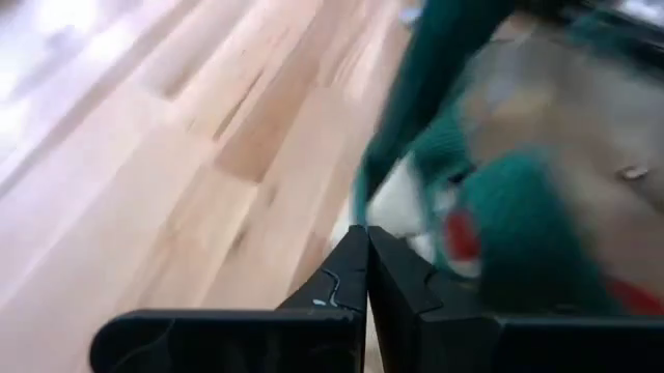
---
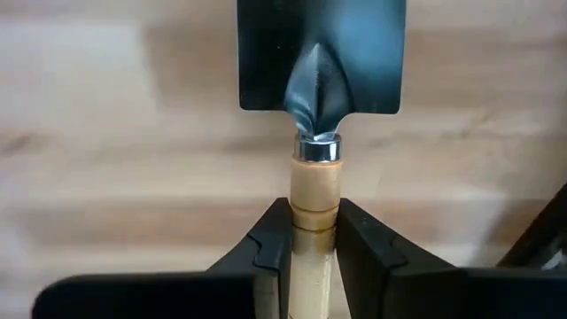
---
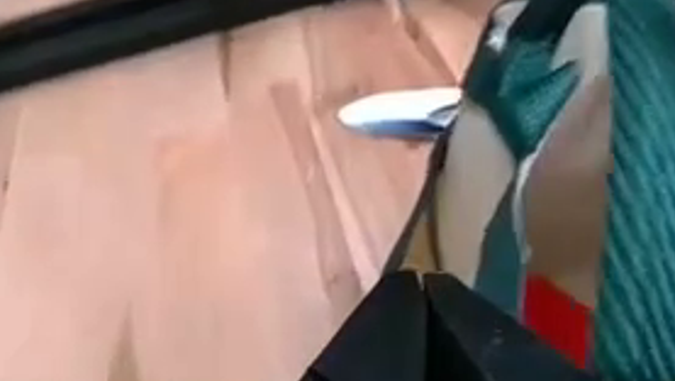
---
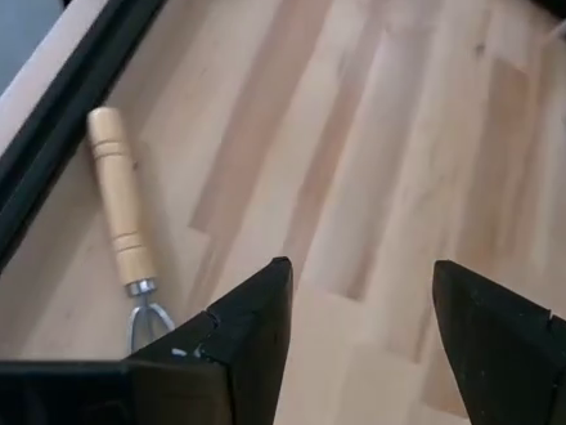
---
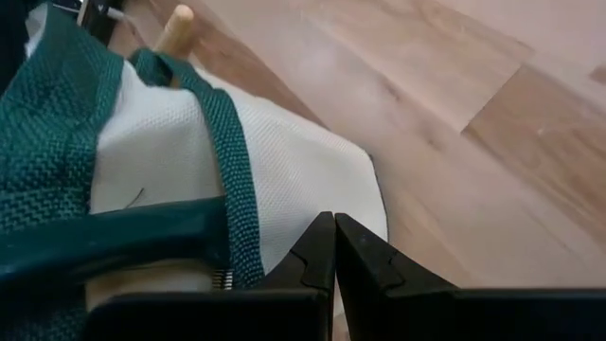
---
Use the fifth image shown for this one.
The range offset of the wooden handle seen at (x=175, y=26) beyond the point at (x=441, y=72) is 13.0 cm.
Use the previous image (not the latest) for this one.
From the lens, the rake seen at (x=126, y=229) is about 22.7 cm away.
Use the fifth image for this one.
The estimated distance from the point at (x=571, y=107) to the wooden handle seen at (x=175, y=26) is 29.9 cm.
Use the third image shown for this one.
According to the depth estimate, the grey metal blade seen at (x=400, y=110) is 43.2 cm from the camera.
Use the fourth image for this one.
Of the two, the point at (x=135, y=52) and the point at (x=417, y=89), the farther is the point at (x=417, y=89).
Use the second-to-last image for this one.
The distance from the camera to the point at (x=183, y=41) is 27.3 cm.
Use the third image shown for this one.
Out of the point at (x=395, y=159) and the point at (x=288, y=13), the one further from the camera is the point at (x=288, y=13).
